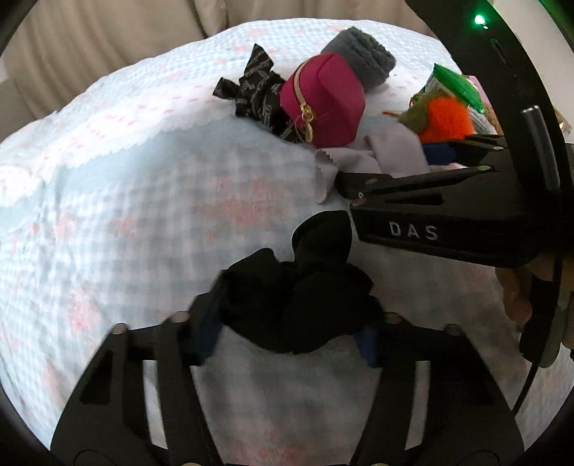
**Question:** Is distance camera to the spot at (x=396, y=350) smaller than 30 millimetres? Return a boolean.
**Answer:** false

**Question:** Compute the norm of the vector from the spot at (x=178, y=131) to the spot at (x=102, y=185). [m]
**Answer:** 0.112 metres

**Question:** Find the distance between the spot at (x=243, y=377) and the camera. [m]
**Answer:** 0.102 metres

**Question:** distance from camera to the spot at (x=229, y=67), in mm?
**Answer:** 317 millimetres

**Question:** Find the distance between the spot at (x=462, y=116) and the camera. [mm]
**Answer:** 141 millimetres

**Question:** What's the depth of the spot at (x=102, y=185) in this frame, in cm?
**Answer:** 18.5 centimetres

